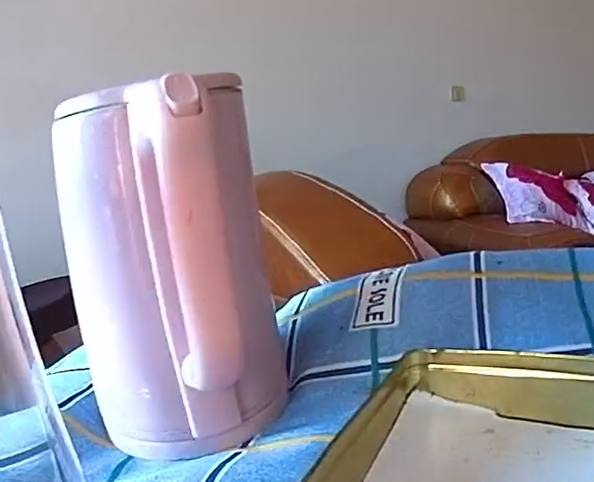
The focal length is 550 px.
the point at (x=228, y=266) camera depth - 0.26 m
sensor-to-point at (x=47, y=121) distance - 2.13 m
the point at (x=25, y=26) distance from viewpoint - 2.03 m
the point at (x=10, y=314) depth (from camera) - 0.22 m
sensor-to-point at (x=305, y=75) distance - 2.54 m
